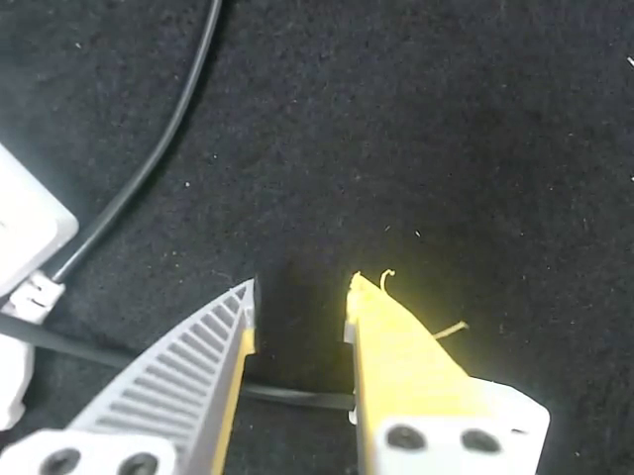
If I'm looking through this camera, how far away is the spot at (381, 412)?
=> Somewhere near 0.079 metres.
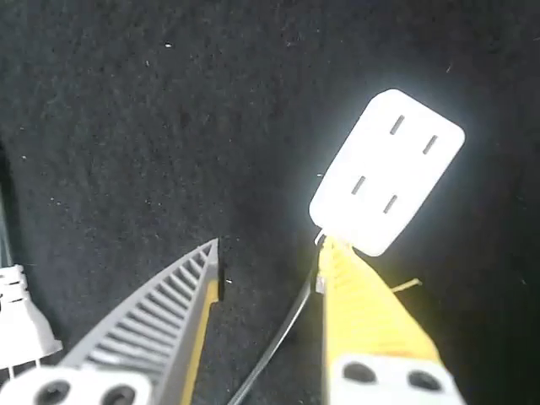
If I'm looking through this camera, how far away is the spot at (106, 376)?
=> Somewhere near 0.071 metres.
